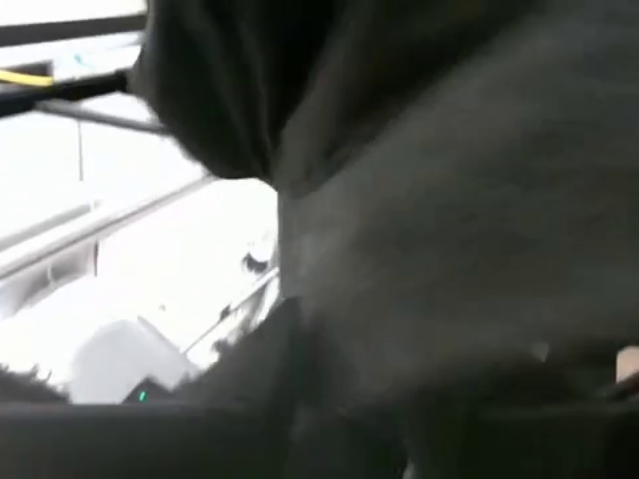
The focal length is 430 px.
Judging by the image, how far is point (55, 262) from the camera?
8.355ft

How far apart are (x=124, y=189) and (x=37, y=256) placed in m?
0.816

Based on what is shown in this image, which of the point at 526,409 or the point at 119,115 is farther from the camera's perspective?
the point at 119,115

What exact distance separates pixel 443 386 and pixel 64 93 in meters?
0.874

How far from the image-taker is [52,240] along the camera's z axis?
8.057ft

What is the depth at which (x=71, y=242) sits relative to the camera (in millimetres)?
2570

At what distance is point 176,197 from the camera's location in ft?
10.641

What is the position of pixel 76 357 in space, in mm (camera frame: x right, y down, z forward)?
(-1473, 714, 2531)

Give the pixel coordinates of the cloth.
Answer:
(416, 373)

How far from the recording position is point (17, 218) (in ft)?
7.962

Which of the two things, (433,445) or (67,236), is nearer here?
(433,445)

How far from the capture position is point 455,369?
73 millimetres

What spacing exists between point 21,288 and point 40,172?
773 millimetres

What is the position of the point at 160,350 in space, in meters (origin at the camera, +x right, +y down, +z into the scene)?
(-1.021, 0.713, 2.709)

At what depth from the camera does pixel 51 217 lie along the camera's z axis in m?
2.627

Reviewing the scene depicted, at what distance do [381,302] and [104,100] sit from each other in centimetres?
89.3

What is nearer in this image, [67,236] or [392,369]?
[392,369]

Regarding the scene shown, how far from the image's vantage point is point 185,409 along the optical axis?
3.5 cm
